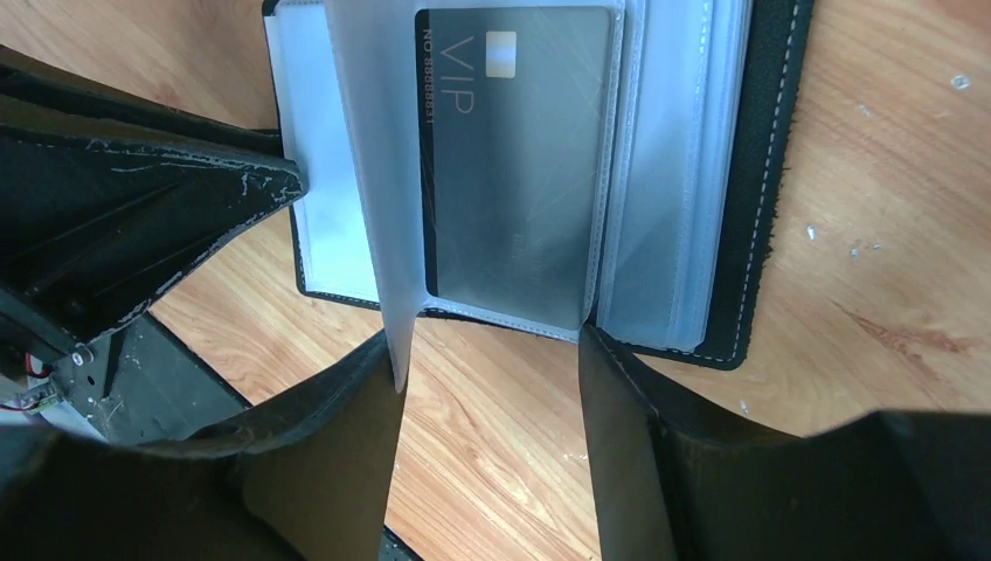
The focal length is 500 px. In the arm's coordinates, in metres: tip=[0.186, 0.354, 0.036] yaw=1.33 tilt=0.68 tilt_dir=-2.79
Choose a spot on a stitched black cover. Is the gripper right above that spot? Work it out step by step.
Stitched black cover: pixel (775, 57)
Going straight down, the gripper lands at: (485, 325)
Offset right in the image ≈ 0.071 m
Offset up in the image ≈ 0.075 m
Image right, in the arm's axes = (cos(yaw), sin(yaw)) = (cos(1.33), sin(1.33)) = (0.238, 0.971)
Image up, in the arm's axes = (-sin(yaw), cos(yaw)) = (-0.971, 0.238)
Move = offset right × image right + offset up × image up = 0.071 × (0.238, 0.971) + 0.075 × (-0.971, 0.238) = (-0.056, 0.087) m
Goal = tip + move = (0.186, 0.354) + (-0.056, 0.087) = (0.130, 0.441) m
Length of the move = √((-0.056)² + 0.087²) = 0.103 m
Lined up (within 0.02 m)? 0.103 ≥ 0.02, so no
